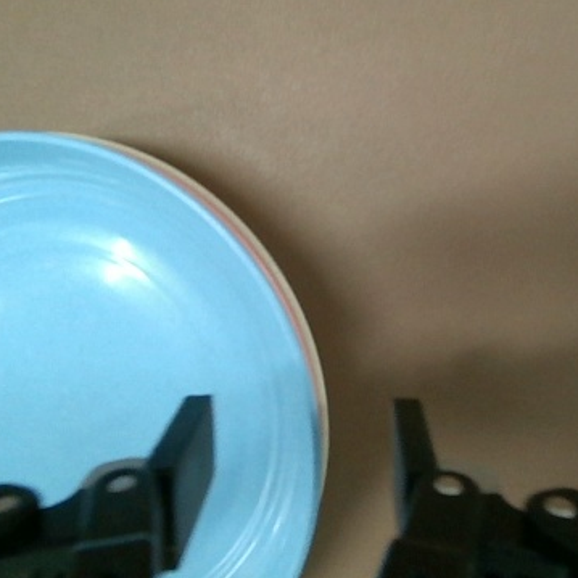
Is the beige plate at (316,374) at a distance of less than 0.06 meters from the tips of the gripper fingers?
Yes
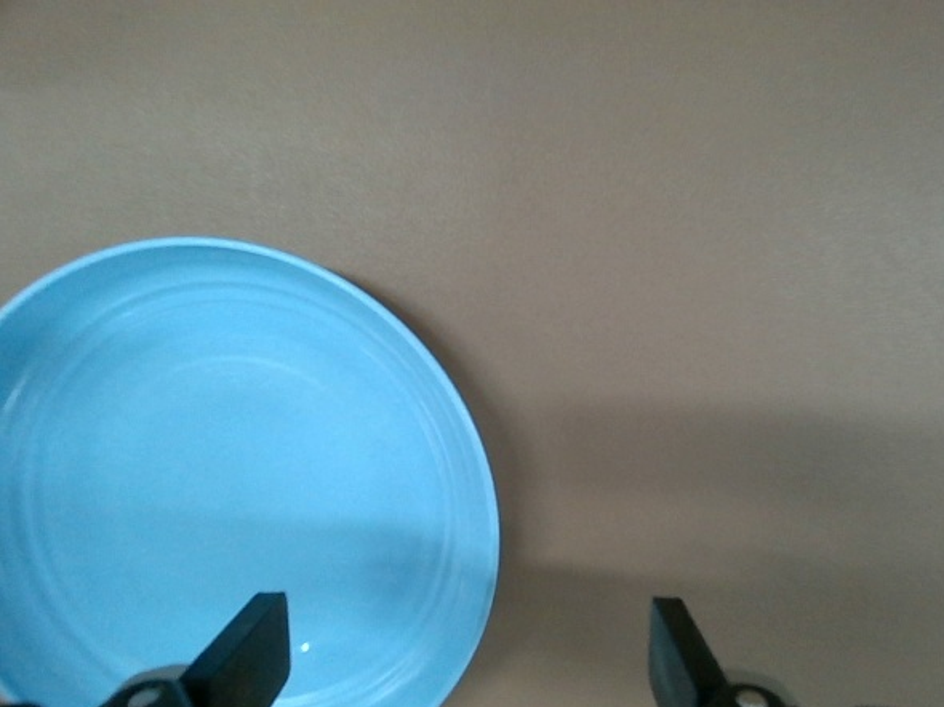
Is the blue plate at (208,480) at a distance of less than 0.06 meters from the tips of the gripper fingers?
No
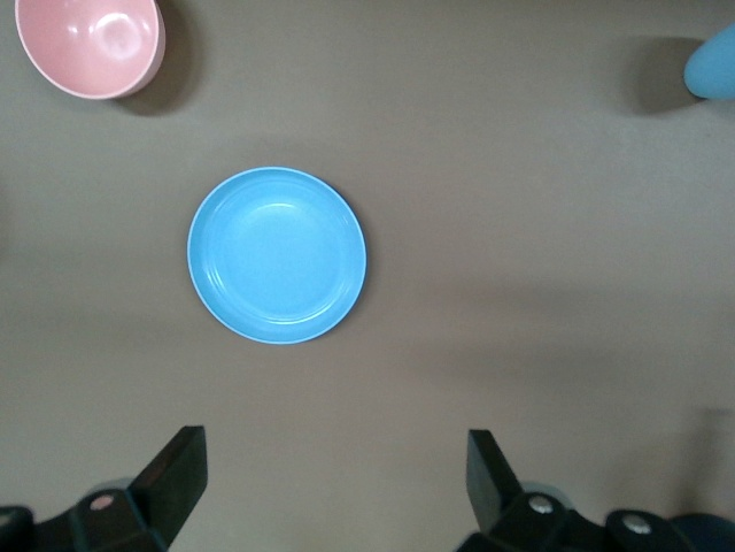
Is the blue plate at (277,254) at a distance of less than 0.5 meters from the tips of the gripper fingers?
Yes
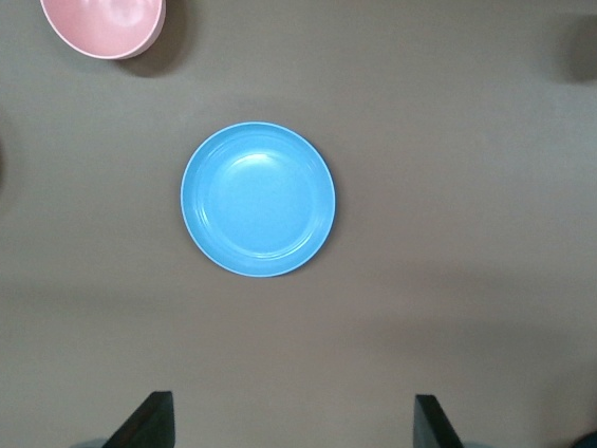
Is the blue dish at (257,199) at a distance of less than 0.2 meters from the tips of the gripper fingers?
No
